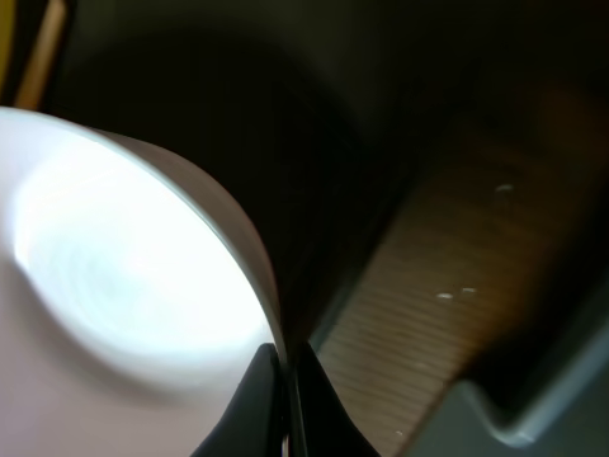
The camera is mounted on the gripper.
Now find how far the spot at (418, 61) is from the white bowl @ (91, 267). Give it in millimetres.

Approximately 117 millimetres

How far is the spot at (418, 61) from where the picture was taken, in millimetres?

Approximately 114 millimetres

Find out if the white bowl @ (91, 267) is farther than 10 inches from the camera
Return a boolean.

False

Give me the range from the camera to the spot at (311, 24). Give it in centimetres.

Approximately 11.2 centimetres

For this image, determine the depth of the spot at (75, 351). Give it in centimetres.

Approximately 13.9 centimetres

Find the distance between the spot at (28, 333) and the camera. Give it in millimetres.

Approximately 133 millimetres

